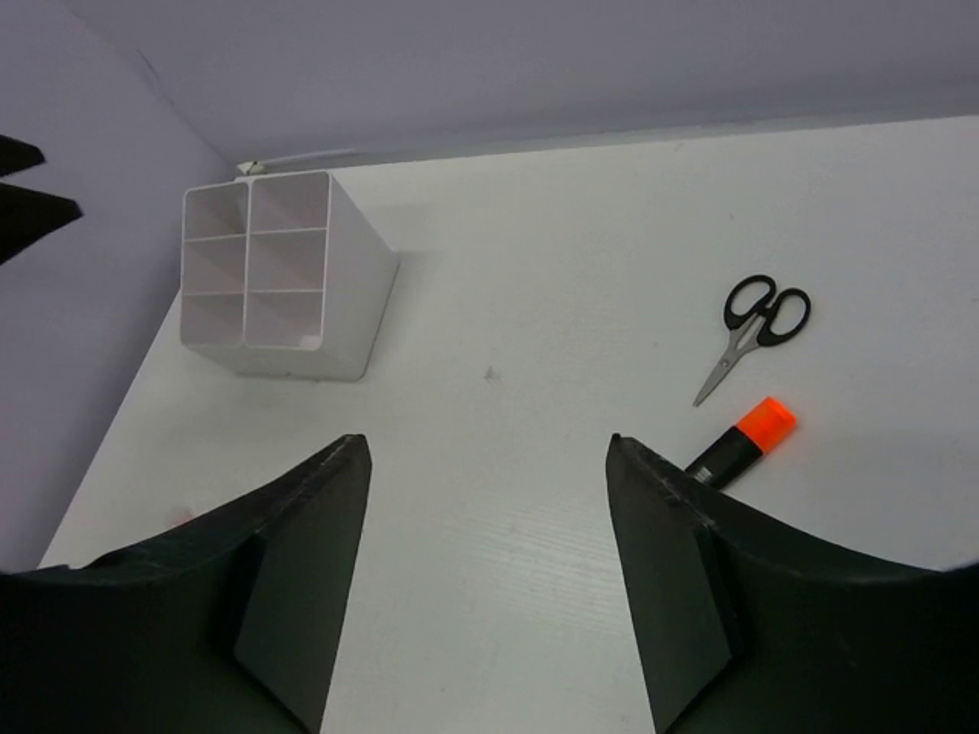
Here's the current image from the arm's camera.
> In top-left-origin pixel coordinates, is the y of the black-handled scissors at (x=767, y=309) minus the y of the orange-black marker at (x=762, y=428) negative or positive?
negative
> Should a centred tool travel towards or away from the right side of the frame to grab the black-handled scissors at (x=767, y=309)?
towards
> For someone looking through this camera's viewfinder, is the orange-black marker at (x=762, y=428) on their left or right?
right
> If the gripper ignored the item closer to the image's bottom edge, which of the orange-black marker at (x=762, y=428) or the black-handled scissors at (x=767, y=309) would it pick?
the black-handled scissors
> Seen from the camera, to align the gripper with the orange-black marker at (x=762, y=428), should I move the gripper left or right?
right
